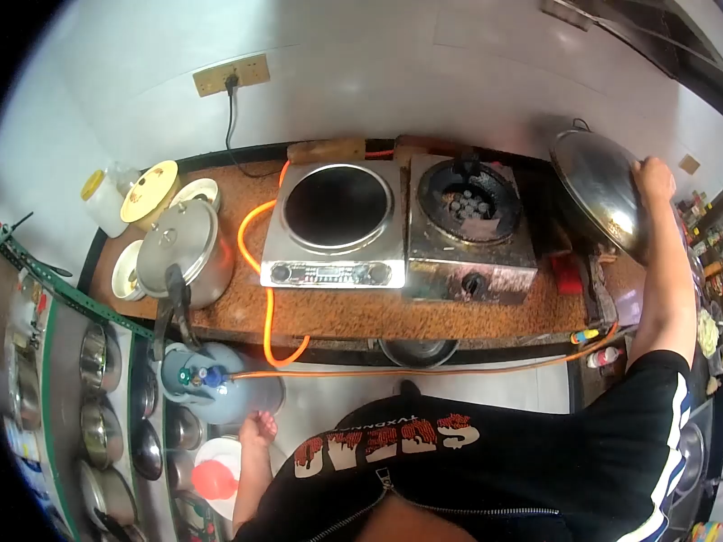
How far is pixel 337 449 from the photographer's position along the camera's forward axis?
26.6 centimetres

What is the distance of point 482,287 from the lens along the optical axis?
1.912 ft

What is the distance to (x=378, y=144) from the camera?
5.292 ft

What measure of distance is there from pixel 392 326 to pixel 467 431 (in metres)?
0.389

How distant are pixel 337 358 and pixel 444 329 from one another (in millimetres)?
798

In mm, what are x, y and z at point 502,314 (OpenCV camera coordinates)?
(346, 109, 623)

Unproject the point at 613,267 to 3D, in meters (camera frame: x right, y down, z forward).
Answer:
(0.841, -0.016, 0.656)

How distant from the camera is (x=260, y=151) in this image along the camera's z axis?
0.861m

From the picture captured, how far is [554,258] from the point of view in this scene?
27.08 inches

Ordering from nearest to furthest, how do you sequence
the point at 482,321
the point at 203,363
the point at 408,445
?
1. the point at 408,445
2. the point at 482,321
3. the point at 203,363

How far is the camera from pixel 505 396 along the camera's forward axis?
1204mm

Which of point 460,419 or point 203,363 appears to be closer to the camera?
point 460,419

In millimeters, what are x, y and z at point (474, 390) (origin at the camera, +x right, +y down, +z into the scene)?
(559, 611, 1236)

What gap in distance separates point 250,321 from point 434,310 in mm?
449

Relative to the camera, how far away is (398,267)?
1.995 feet

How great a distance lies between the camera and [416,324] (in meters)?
0.627

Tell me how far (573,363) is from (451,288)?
1.245 metres

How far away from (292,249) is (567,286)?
75.3 centimetres

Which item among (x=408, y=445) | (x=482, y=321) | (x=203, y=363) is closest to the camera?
(x=408, y=445)

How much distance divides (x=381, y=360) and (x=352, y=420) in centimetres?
80.0

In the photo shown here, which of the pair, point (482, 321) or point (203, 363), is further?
point (203, 363)

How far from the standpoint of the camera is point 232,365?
33.34 inches
